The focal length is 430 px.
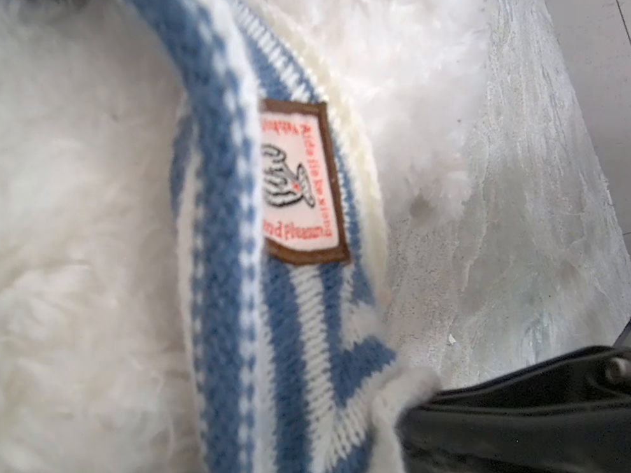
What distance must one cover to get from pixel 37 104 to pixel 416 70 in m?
0.11

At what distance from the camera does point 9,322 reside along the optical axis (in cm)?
5.6

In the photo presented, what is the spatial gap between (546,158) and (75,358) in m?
0.48

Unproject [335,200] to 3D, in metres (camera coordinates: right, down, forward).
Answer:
(0.003, -0.007, 0.100)

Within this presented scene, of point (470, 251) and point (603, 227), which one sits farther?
point (603, 227)

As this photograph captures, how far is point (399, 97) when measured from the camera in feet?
0.46

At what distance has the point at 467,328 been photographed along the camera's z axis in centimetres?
29.5

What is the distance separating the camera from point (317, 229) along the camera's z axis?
3.66 inches

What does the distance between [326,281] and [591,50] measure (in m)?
0.64

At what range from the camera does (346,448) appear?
0.09 meters

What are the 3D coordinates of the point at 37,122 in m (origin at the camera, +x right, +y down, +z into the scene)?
(-0.045, -0.017, 0.065)

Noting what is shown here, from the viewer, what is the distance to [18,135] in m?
0.06

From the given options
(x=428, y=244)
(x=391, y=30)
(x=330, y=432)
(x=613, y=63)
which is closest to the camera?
(x=330, y=432)

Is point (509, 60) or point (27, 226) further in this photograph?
point (509, 60)

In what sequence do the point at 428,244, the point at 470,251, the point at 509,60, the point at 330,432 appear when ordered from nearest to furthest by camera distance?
the point at 330,432 → the point at 428,244 → the point at 470,251 → the point at 509,60

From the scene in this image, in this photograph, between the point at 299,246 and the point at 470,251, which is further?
the point at 470,251

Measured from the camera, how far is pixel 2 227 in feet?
0.19

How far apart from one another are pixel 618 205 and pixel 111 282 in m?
0.68

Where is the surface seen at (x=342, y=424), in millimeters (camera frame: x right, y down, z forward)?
(5, 37, 88)

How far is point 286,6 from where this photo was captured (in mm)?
123

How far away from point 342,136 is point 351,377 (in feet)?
0.18

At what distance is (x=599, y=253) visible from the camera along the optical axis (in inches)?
19.70

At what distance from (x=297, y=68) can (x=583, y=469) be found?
0.10 metres
